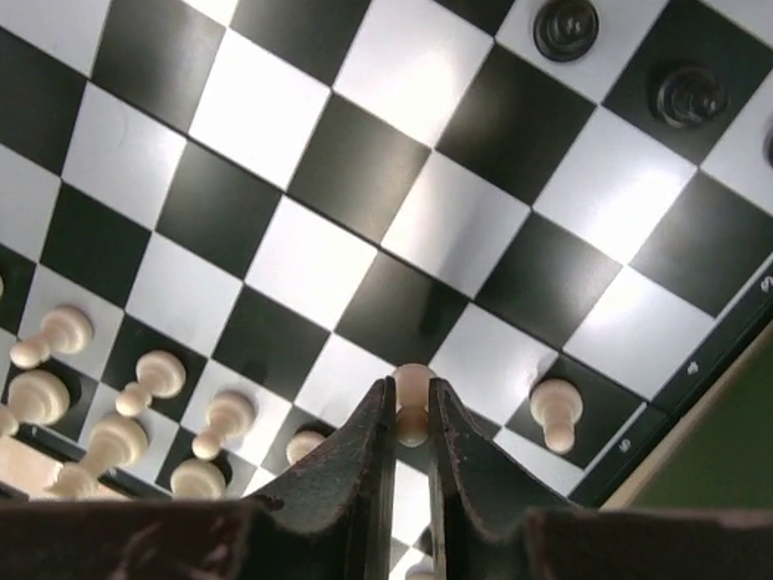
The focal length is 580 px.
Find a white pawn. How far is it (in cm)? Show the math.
Position in the image: (66, 333)
Endpoints: (29, 367), (82, 314)
Apparent size = √((82 − 29)² + (367 − 314)²) = 75 px
True size ≈ 2.3 cm
Depth = focal length × true size ÷ apparent size = 580 × 2.3 ÷ 75 = 17.8 cm
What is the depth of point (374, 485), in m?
0.083
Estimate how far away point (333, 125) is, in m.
0.158
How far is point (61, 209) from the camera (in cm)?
17.8
